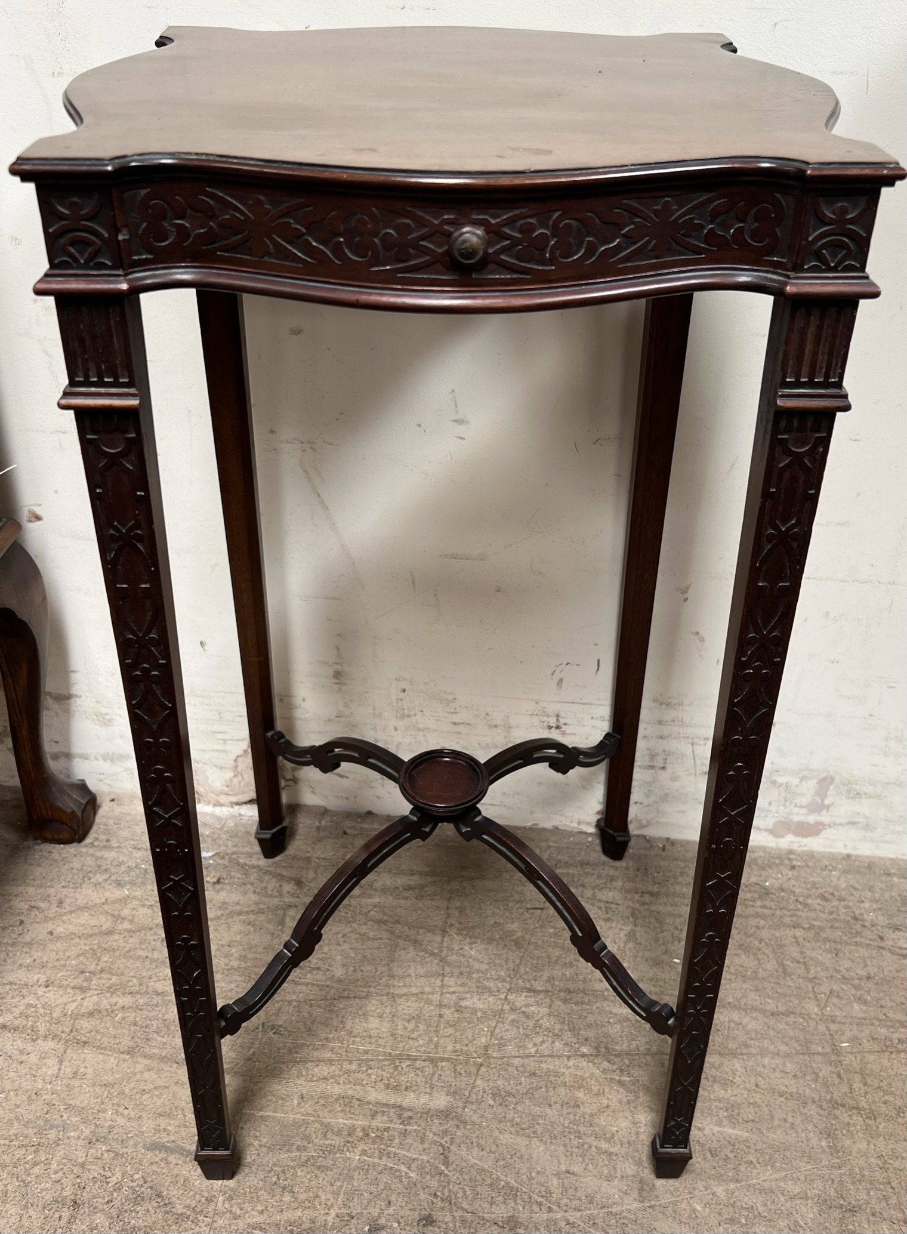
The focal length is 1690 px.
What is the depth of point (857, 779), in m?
1.409
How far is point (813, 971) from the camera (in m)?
1.312
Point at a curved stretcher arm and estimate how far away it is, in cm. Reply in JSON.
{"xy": [323, 915], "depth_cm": 114.0}
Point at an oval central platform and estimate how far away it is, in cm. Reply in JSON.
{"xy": [443, 781], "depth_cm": 120.5}
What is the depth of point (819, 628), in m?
1.334
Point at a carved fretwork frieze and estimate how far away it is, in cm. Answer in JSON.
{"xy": [433, 226], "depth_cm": 84.4}
